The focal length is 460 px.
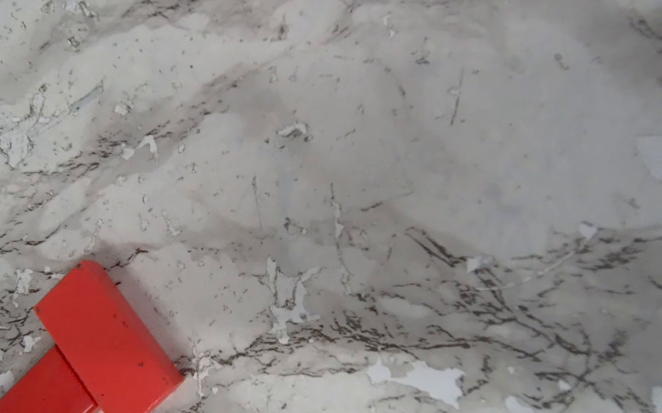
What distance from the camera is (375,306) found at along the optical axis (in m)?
0.183

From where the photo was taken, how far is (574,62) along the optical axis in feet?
0.666

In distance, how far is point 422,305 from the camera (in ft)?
0.604

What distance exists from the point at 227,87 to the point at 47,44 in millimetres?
89

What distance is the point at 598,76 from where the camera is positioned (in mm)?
202

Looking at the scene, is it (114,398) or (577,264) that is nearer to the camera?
(114,398)

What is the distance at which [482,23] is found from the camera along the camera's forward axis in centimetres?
20.5

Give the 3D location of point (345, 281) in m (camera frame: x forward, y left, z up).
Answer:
(0.184, -0.004, -0.028)

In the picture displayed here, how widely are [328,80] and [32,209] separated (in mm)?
138

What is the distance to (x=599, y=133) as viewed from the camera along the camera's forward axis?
0.198 metres

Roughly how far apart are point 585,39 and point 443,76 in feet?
0.162

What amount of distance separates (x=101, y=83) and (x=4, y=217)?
0.072 meters

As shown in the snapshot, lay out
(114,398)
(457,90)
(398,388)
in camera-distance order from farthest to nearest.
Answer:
(457,90)
(398,388)
(114,398)

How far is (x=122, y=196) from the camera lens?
18.7 centimetres

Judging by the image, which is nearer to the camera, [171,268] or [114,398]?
[114,398]

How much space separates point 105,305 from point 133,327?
1.4 cm

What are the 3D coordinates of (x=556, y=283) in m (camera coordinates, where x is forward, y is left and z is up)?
(0.188, -0.077, -0.027)

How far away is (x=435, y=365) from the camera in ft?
0.591

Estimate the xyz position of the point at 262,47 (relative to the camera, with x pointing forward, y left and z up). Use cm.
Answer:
(20.0, 3.0, 6.1)

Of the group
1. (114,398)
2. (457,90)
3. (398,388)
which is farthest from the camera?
(457,90)

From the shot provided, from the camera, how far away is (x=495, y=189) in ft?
0.634

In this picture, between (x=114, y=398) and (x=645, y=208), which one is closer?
(x=114, y=398)

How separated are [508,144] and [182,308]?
137 millimetres
